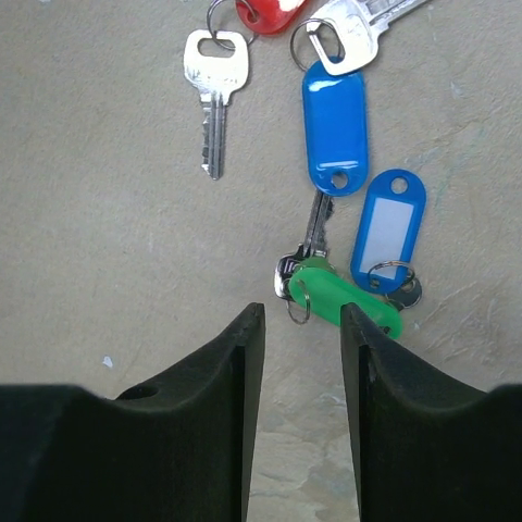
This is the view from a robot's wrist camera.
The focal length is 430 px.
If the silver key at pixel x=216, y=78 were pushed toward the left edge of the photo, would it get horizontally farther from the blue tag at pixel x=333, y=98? yes
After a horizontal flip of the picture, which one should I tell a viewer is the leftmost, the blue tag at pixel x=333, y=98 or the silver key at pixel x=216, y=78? the blue tag
